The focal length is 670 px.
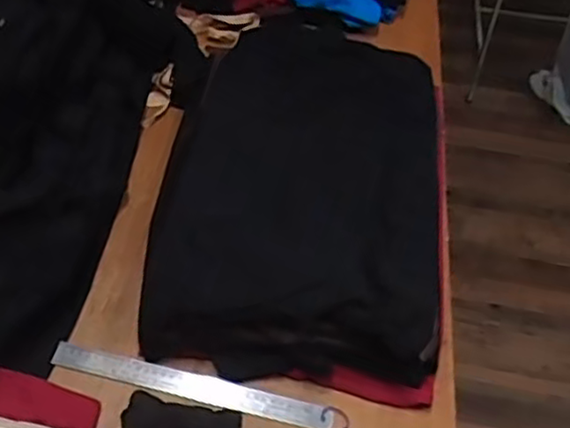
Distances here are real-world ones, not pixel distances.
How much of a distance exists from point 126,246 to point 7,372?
8.85 inches

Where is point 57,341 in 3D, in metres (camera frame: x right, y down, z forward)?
(-0.266, 0.149, 0.779)

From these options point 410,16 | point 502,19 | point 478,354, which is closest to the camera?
point 410,16

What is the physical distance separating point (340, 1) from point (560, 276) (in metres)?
1.150

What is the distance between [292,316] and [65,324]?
0.265 meters

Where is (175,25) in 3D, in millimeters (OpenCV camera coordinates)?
(-178, -309, 1085)

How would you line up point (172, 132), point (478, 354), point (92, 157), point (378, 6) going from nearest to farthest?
1. point (92, 157)
2. point (172, 132)
3. point (378, 6)
4. point (478, 354)

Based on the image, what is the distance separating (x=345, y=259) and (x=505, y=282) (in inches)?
42.87

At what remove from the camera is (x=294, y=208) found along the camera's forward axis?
3.080 feet

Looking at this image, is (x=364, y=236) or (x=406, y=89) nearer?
(x=364, y=236)

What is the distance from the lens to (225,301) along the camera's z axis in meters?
0.737

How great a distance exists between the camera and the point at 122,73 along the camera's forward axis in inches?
37.67

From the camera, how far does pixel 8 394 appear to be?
71.8 cm

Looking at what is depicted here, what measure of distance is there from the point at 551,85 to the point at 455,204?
2.042ft

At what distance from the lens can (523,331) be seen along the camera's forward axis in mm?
1794

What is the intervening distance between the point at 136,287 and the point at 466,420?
103.2 cm

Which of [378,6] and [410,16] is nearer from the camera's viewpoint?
[378,6]

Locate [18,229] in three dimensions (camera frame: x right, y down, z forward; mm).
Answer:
(-276, 16, 685)

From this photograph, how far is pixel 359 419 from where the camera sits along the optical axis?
0.770m

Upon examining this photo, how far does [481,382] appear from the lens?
166.9 centimetres

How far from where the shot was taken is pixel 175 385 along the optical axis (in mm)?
771

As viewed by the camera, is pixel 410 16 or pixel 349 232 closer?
pixel 349 232

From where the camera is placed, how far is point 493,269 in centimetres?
188.0
